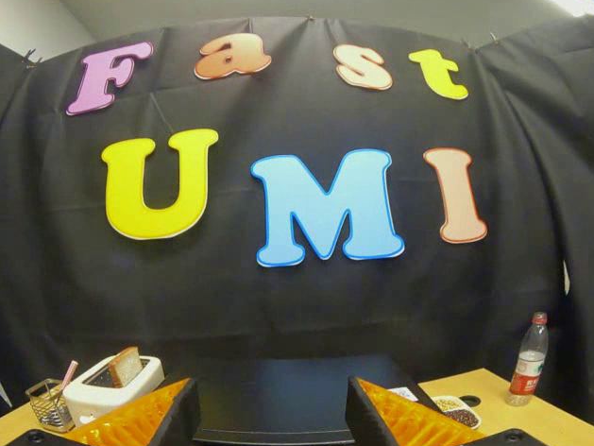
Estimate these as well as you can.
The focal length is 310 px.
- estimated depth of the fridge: Not in view.
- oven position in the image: Can't see any oven.
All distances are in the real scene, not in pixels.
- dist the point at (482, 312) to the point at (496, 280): 4.4 inches.
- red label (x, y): (523, 385)
